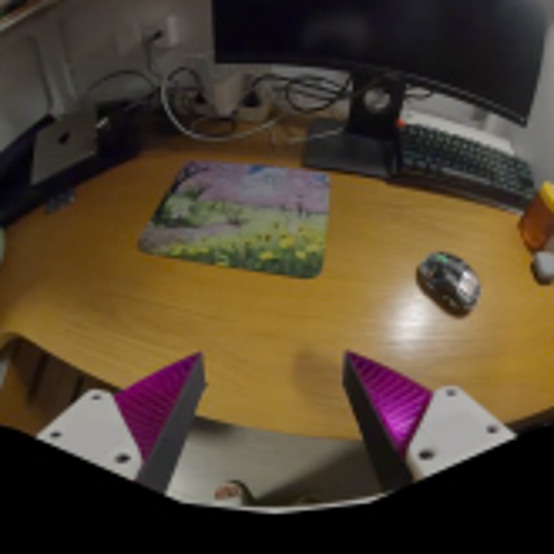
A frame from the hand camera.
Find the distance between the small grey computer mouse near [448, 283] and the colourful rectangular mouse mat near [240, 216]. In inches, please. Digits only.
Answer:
12.1
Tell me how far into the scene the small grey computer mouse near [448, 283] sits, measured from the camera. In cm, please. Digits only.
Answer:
33.6
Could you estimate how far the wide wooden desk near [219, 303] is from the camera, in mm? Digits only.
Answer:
352
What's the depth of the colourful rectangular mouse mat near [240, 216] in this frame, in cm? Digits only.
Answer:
42.6
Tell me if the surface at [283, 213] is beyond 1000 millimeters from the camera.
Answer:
No
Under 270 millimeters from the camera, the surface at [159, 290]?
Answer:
No
